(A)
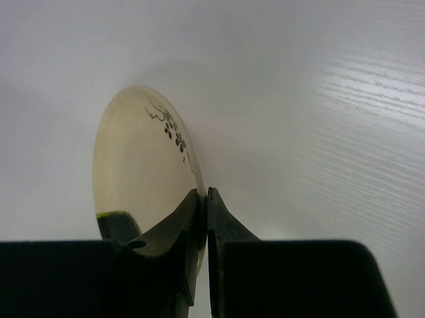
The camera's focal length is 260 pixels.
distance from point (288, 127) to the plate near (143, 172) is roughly 11.1 cm
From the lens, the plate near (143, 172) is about 19.9 cm away.
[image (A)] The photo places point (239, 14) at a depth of 18.3 cm.
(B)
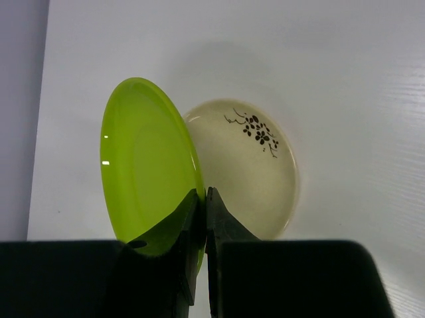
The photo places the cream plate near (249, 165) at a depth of 23.4 cm.
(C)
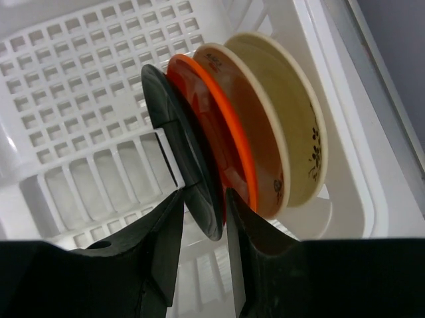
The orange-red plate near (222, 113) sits 15.1 cm from the camera.
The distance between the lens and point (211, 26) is 28.3 cm.
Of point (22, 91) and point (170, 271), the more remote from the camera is point (22, 91).
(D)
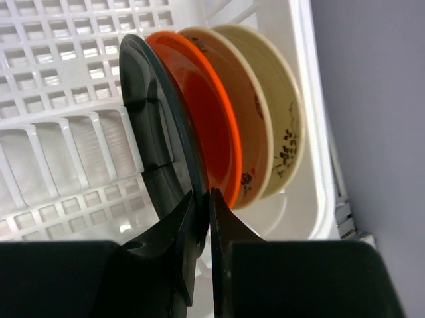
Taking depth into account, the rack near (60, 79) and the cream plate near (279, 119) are 20.2 cm apart.
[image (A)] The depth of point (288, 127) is 17.9 cm.
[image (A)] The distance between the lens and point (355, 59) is 16.4 cm.
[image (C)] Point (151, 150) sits 29.0 cm from the camera.
